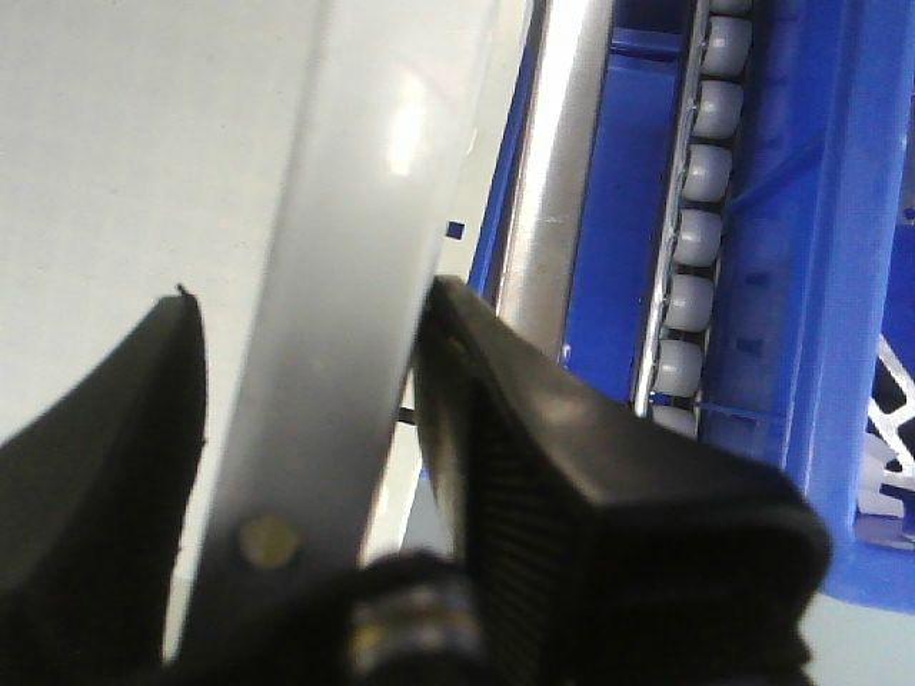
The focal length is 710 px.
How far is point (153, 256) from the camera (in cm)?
30.4
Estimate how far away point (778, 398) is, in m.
0.23
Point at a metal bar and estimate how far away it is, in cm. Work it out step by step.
Pixel: (558, 139)
Edge pixels: (516, 168), (587, 179)
Span in pixels = √((587 − 516)² + (179 − 168)²) = 72 px
True span ≈ 3.4 cm
Depth = focal length × true span ÷ span in pixels = 710 × 3.4 ÷ 72 = 33.5 cm
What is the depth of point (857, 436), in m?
0.20
